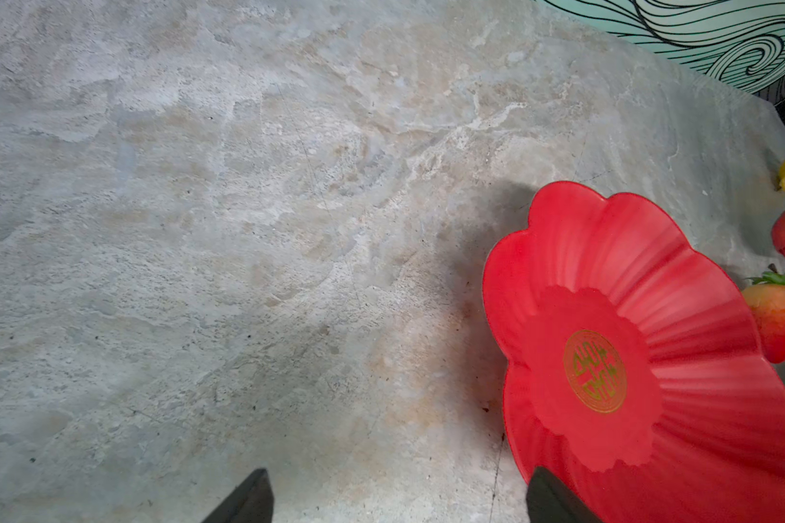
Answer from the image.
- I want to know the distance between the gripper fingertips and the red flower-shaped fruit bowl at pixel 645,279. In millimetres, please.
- approx 286 millimetres
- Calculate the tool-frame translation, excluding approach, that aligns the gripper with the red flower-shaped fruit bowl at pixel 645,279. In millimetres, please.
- right 213 millimetres; down 24 millimetres
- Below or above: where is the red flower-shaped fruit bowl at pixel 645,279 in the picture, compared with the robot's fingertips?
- above
